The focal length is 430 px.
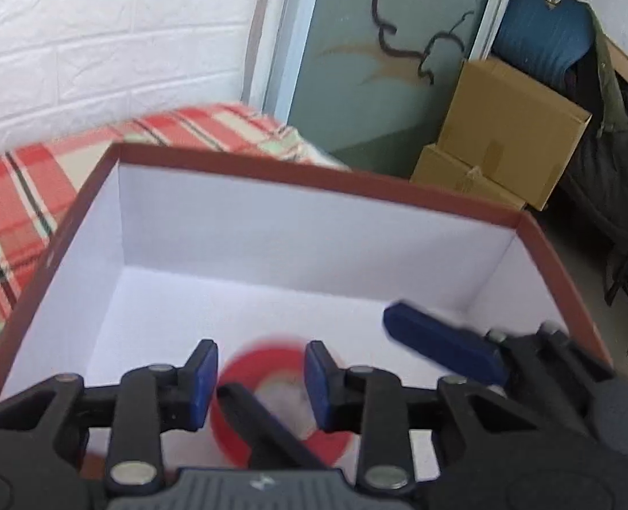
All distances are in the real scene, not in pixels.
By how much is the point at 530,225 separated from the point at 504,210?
22mm

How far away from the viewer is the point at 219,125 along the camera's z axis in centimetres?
47.3

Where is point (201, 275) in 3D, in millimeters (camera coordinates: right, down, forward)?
(-81, 15, 304)

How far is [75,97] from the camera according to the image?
16.44 inches

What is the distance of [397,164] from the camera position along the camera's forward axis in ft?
3.992

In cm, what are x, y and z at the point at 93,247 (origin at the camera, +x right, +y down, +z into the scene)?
(-12.0, -0.4, 21.4)

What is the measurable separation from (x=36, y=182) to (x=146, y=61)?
0.767 ft

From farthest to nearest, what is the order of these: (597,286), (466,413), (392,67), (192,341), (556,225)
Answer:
1. (556,225)
2. (597,286)
3. (392,67)
4. (192,341)
5. (466,413)

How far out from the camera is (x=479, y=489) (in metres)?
0.057

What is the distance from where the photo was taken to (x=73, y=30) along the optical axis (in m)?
0.365

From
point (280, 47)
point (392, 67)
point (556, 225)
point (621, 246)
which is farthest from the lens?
point (556, 225)

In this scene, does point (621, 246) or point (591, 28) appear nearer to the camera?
point (591, 28)

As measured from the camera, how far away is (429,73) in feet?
3.508

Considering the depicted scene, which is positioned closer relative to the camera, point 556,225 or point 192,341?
point 192,341

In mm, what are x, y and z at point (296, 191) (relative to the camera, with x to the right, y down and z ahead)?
(-11, -39, 263)

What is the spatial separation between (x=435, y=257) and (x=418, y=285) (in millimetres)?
29

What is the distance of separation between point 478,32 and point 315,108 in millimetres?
785

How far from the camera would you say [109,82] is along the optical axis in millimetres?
444

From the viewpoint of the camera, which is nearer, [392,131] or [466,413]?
[466,413]

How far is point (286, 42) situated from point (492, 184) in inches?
29.19

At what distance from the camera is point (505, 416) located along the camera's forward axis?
81 millimetres

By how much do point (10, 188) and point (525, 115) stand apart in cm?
110.3

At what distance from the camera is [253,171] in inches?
9.91
